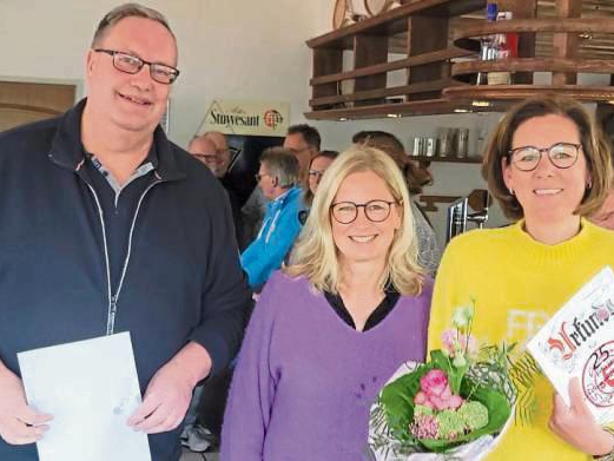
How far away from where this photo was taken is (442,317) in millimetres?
1655

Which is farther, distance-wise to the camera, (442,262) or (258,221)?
(258,221)

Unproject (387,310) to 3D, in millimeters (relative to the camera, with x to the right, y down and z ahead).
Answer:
(168, 168, 1816)

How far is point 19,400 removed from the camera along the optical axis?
1587 mm

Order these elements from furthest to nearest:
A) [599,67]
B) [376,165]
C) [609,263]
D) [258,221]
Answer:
[258,221]
[599,67]
[376,165]
[609,263]

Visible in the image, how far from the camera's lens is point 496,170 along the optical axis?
177 cm

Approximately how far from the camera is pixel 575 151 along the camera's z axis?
5.31 feet

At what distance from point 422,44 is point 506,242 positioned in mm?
3086

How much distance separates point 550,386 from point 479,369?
9.7 inches

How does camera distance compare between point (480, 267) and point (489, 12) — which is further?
point (489, 12)

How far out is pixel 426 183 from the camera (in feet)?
11.0

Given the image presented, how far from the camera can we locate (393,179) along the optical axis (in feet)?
6.12

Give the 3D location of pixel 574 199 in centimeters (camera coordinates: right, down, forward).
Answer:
(50, -6, 160)

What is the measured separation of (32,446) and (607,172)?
1.24 metres

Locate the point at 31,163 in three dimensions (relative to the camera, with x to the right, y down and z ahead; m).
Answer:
(-0.55, -0.13, 1.74)

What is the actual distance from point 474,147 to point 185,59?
217 centimetres

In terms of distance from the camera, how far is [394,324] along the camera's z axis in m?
1.79

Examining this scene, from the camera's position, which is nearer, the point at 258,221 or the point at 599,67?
the point at 599,67

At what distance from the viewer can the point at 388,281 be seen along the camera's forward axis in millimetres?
1857

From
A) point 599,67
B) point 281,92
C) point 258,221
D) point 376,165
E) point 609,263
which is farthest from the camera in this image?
point 281,92

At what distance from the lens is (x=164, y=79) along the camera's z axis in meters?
1.77

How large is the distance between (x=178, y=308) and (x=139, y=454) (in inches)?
11.9

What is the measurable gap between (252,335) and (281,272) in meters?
0.15
